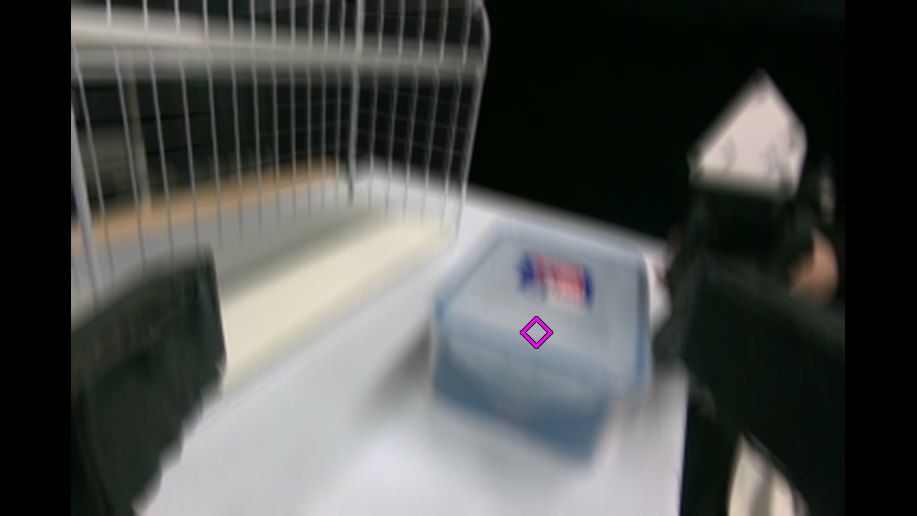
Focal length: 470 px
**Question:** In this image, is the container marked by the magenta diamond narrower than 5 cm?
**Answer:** No

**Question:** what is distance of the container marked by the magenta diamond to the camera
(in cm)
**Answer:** 27.0 cm

